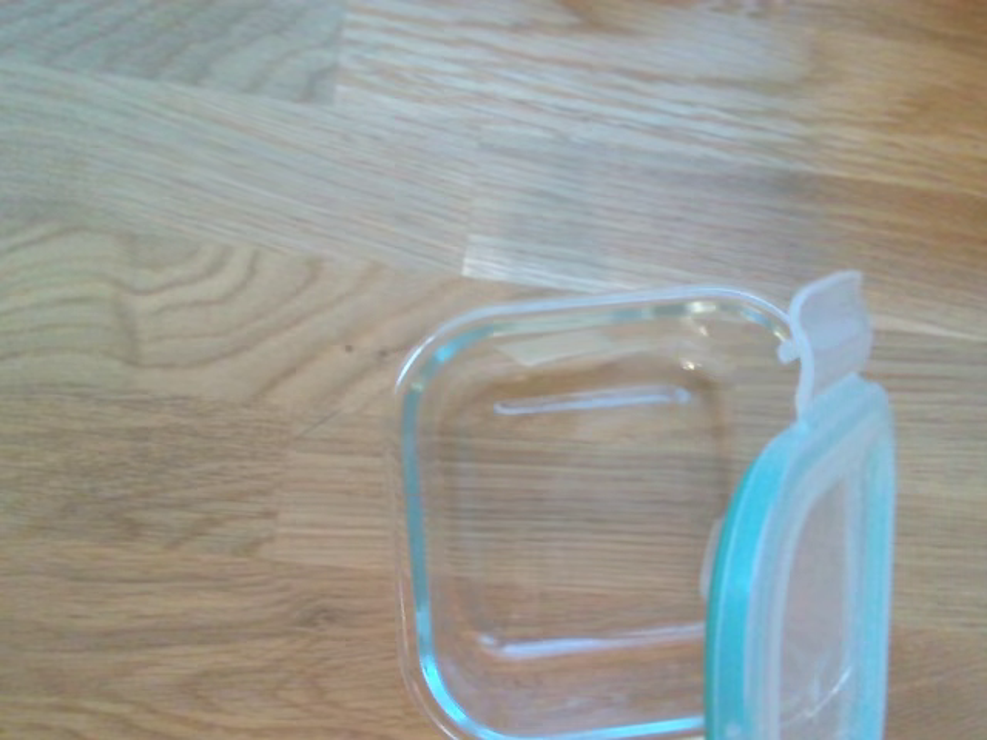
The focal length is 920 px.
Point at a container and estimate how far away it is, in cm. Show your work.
Position in the image: (645, 548)
Edge pixels: (397, 506), (892, 506)
Apparent size = 892 - 397 = 495 px
Actual size ≈ 17.1 cm
Distance = focal length · actual size / apparent size = 920 · 17.1 / 495 = 31.8 cm
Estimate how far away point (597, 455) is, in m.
0.316
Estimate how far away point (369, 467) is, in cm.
31.0
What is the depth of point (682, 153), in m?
0.323
